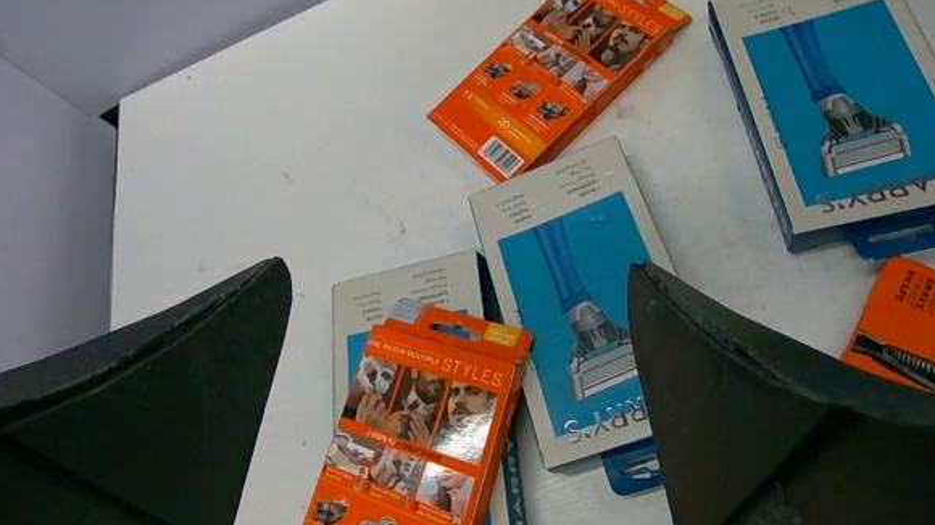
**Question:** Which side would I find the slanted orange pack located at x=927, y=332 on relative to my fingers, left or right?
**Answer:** Right.

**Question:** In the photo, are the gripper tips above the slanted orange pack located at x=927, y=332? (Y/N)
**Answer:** Y.

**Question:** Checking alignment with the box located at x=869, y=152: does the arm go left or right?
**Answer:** Right.

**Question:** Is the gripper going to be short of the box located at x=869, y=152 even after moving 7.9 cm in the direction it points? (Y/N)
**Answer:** Y.

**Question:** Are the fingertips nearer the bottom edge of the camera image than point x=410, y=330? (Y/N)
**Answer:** N.

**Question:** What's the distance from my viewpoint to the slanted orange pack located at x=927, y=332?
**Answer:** About 33.4 cm.

